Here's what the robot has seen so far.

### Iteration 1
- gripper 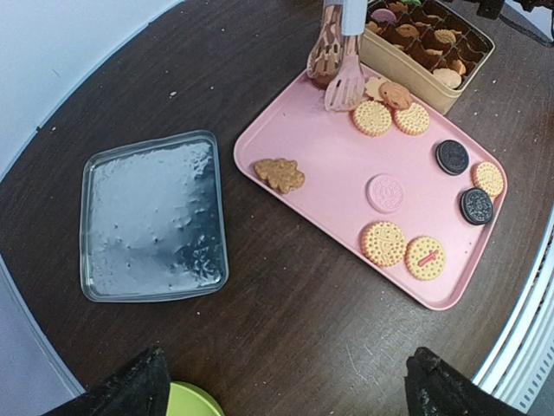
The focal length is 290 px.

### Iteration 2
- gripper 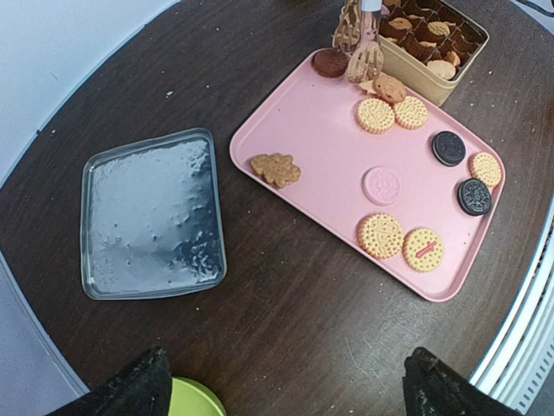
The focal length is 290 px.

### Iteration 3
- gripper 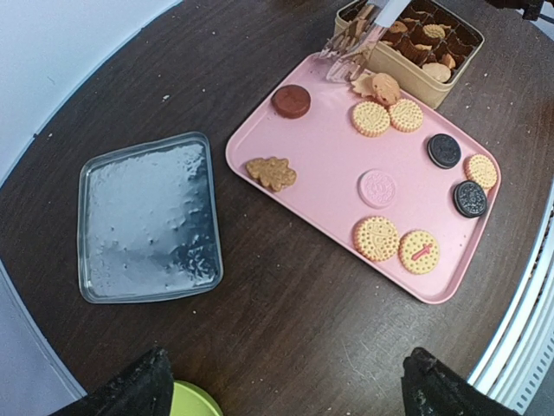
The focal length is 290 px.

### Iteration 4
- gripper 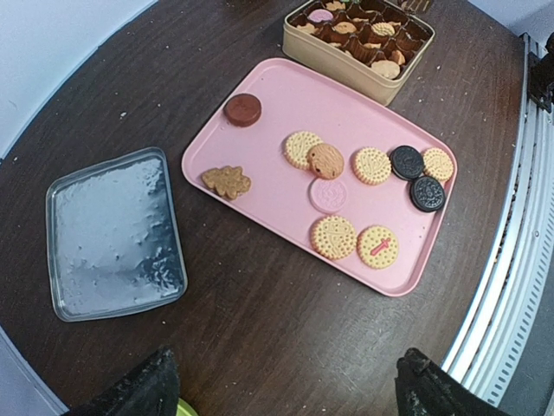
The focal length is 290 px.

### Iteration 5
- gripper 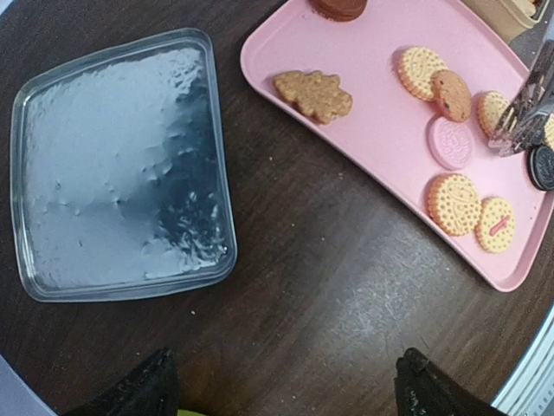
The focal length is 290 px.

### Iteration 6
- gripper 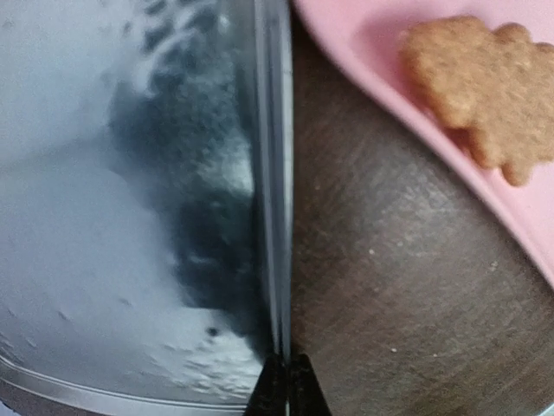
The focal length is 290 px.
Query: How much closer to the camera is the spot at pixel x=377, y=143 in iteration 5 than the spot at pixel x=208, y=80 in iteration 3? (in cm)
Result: 16.6 cm
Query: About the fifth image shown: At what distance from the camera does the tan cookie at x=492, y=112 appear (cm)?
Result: about 20.0 cm
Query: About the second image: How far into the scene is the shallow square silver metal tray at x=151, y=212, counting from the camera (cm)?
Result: about 31.2 cm
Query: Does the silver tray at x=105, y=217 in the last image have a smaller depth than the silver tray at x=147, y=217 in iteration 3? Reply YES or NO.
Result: YES
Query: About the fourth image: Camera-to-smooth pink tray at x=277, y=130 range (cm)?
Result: about 34.8 cm
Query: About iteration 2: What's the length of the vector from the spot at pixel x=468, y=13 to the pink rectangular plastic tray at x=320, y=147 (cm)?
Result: about 46.5 cm
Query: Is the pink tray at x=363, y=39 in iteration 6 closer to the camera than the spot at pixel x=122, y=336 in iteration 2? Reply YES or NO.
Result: YES
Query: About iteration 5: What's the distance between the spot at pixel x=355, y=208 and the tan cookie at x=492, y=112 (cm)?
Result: about 15.9 cm
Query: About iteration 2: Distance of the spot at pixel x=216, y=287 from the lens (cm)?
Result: about 29.4 cm
